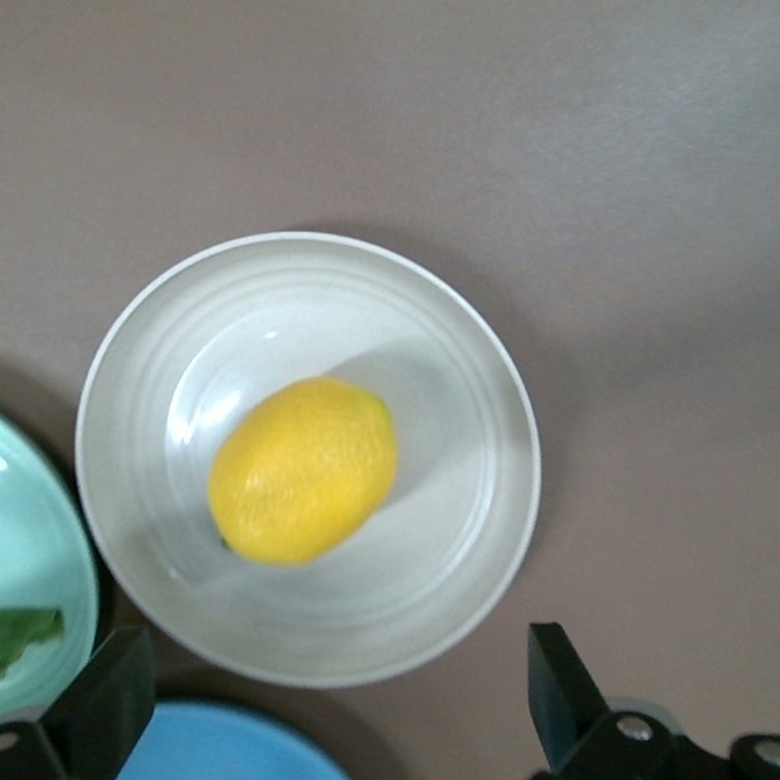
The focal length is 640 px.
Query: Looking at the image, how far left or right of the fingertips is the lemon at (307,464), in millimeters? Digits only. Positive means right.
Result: -15
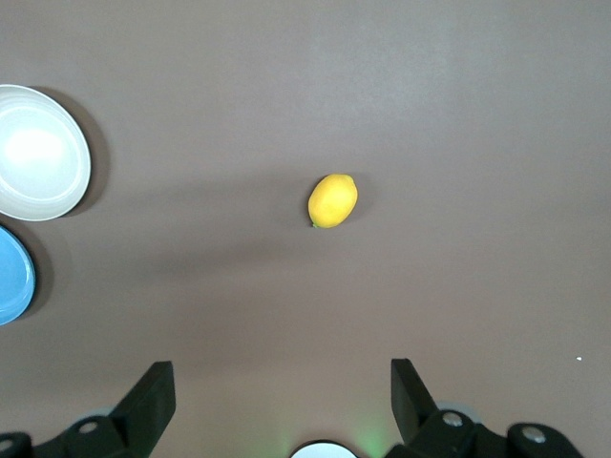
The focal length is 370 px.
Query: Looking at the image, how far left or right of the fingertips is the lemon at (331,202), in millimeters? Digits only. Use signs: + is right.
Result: 47
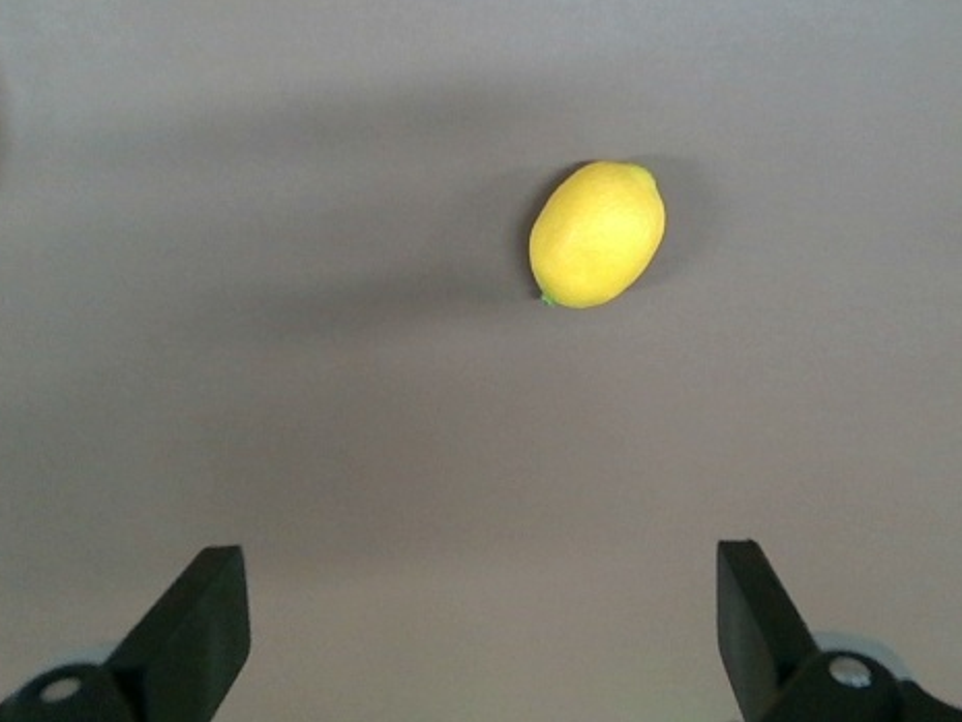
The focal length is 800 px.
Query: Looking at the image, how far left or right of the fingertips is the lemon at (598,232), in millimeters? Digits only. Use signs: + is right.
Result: 43
